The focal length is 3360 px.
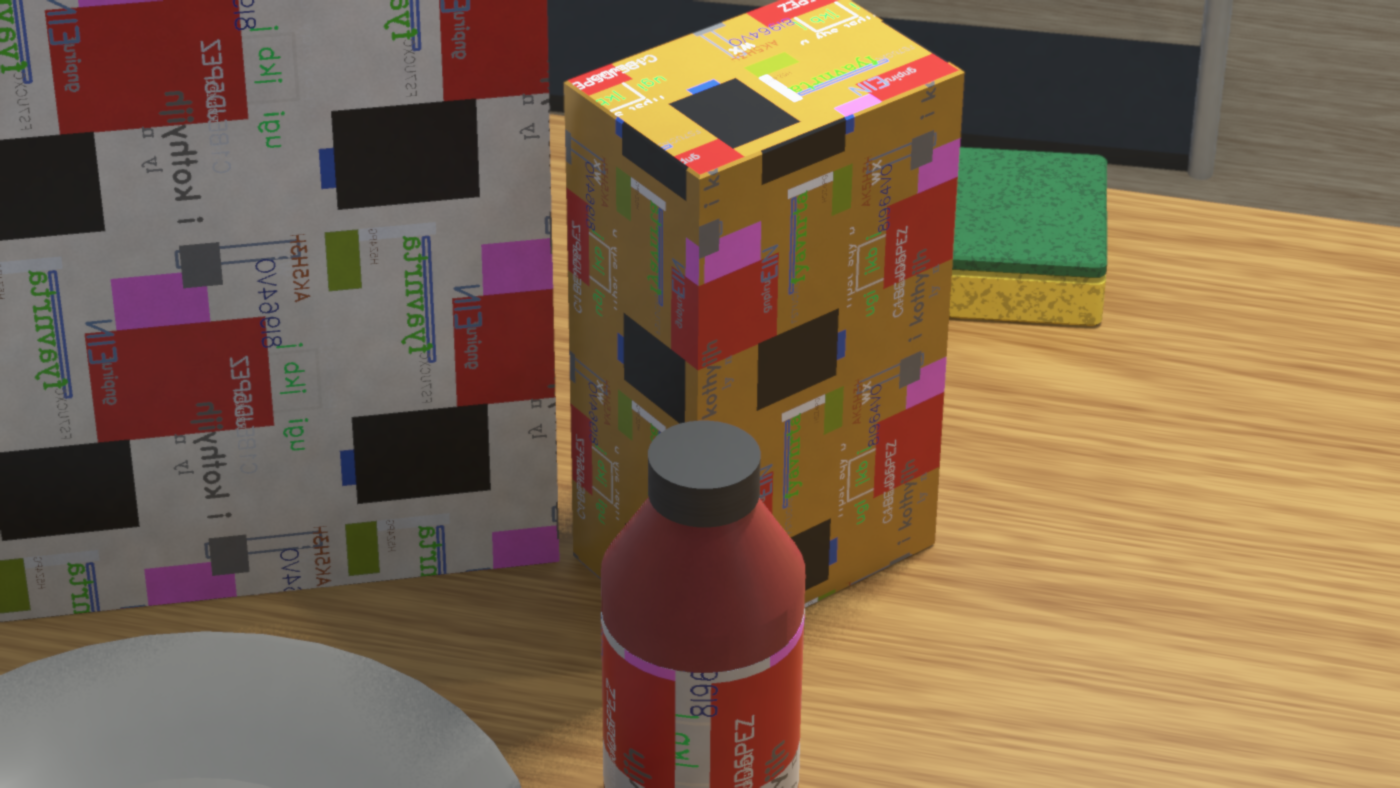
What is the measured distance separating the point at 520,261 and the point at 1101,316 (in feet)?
0.854

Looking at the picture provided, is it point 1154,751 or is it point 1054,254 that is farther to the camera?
point 1054,254

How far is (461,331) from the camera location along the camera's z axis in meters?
1.002

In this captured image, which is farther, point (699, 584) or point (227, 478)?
point (227, 478)

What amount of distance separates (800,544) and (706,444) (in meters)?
0.137

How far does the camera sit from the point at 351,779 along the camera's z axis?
967 millimetres

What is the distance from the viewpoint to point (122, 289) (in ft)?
3.189

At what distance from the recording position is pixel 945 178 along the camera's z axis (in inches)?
38.76

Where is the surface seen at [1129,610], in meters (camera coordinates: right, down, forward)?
(0.134, 0.067, 1.044)

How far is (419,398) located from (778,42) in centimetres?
15.4

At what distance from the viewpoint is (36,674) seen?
982 millimetres

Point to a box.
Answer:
(767, 274)

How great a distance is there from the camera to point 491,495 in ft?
3.412

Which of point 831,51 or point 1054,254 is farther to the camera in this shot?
point 1054,254

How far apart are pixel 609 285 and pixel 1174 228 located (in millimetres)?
311

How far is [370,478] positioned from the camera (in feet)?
3.372

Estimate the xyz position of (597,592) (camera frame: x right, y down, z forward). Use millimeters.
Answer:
(-32, 62, 1049)

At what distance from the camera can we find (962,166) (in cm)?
120.2
